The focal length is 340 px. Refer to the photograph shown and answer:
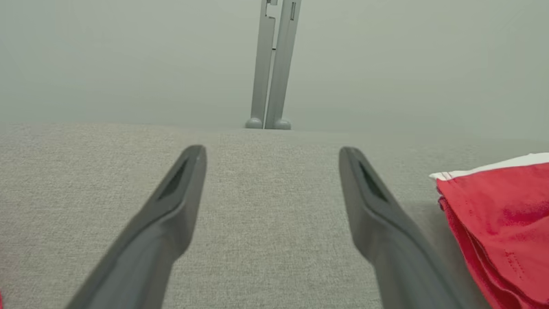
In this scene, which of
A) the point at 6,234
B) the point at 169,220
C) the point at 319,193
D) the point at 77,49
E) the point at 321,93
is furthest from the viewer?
the point at 321,93

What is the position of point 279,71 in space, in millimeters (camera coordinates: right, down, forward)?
(12, -186, 736)

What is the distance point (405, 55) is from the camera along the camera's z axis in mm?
761

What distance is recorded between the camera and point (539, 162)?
0.30m

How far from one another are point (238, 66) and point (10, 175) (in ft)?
1.61

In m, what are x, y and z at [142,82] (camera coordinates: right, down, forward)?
(-0.282, -0.154, 0.697)

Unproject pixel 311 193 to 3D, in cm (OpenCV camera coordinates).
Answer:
(3.7, 3.8, 33.4)

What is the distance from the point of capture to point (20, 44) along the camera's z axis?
2.023 feet

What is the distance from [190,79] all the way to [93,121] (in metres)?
0.24

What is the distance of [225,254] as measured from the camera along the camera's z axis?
255mm

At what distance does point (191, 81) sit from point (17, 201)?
483 millimetres

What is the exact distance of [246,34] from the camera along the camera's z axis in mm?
682

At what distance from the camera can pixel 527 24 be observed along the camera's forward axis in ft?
2.52

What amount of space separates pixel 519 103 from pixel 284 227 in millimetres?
887

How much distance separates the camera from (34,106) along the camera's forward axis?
684 mm

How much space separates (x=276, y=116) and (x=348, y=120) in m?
0.18

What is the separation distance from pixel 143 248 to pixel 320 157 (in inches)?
13.57

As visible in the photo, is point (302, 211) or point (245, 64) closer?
point (302, 211)

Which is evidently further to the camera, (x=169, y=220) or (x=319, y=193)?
(x=319, y=193)

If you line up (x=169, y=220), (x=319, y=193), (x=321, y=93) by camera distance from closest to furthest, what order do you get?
(x=169, y=220), (x=319, y=193), (x=321, y=93)

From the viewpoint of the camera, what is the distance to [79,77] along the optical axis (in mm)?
669

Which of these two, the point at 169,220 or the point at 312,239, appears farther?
the point at 312,239

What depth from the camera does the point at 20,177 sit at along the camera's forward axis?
0.999 ft
